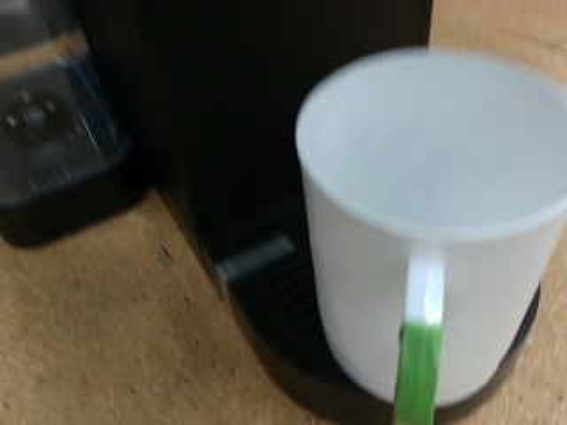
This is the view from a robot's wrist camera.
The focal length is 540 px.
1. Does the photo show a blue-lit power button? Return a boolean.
False
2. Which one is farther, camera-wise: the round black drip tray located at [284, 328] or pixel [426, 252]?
The round black drip tray located at [284, 328]
